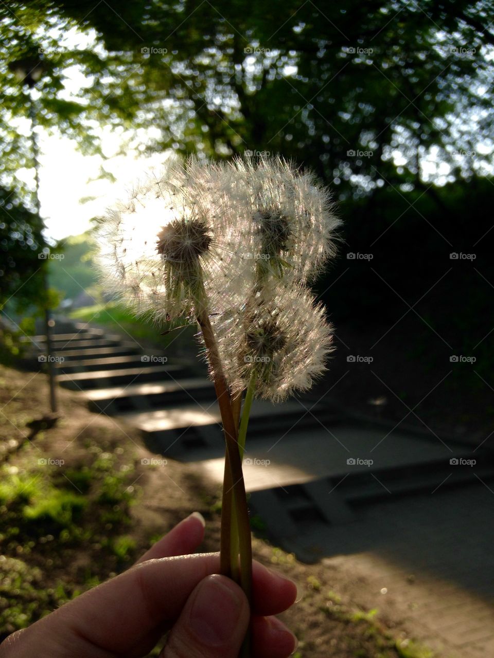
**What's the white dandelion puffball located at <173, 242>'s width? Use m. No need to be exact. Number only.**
0.05

